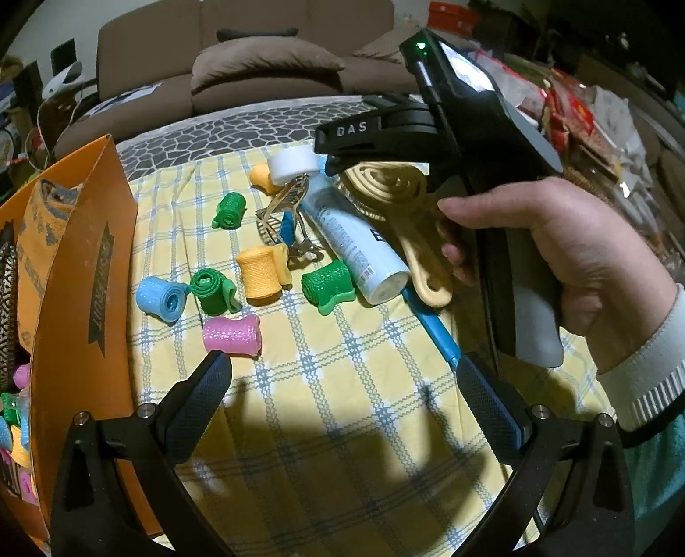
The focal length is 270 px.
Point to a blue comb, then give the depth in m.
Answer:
(434, 330), 0.165 m

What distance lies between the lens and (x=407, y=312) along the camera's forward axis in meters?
0.175

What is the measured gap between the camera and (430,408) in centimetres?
13.7

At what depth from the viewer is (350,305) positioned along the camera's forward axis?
0.579 ft

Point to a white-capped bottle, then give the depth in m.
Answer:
[350,238], 0.175 m

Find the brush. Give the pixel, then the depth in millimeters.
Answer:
[385,186], 222 millimeters

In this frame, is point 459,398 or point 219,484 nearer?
point 219,484

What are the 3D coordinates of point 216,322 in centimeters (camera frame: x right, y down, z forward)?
(-7.2, 2.5, 14.2)

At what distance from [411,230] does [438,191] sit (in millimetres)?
51

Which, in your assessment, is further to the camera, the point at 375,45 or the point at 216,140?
the point at 375,45

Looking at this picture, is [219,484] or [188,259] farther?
[188,259]

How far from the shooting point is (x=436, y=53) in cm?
10.3

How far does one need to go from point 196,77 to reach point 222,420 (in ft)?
3.115

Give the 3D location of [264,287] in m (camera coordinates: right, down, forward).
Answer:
(-0.048, 0.005, 0.162)

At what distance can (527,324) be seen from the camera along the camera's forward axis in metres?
0.100

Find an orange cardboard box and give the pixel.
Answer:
(79, 273)

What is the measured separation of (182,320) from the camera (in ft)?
0.501

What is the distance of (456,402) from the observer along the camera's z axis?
139mm

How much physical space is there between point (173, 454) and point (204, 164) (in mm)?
310

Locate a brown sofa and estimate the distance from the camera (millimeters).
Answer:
(258, 67), 644 millimeters

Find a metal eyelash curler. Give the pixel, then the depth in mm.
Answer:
(285, 208), 166 mm

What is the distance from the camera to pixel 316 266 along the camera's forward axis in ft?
0.642

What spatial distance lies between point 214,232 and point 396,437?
0.663 feet
